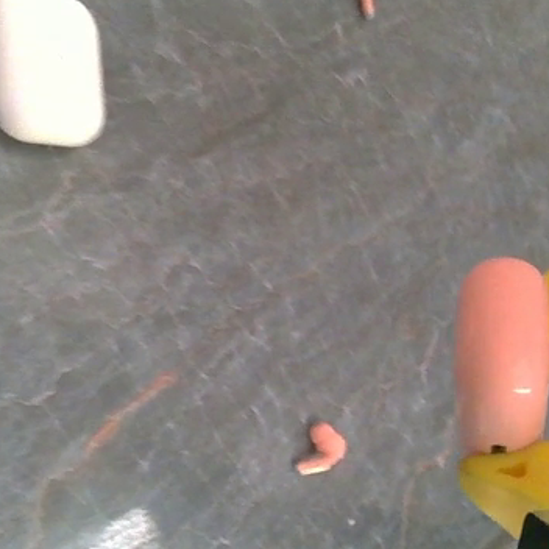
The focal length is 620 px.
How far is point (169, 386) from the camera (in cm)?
27.8
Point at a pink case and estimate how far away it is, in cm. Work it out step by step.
Location: (504, 311)
Endpoints: (503, 258), (503, 448)
Apparent span = 448 − 258 = 190 px
Real span ≈ 4.6 cm
Distance from the camera = focal length × real span / apparent span = 620 × 4.6 / 190 = 15.0 cm
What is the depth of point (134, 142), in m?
0.27
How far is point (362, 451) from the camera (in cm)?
36.1
